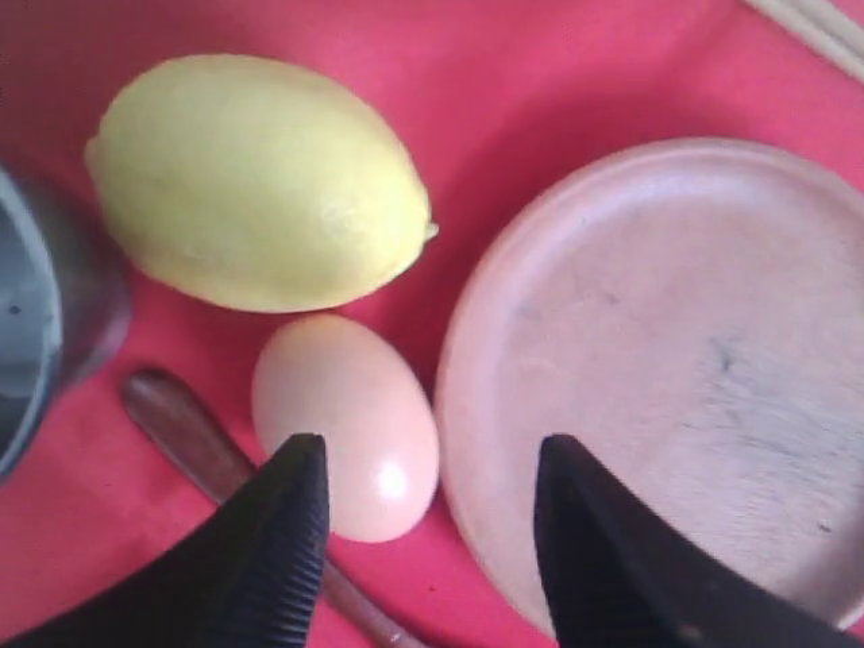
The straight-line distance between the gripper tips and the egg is 3 centimetres.
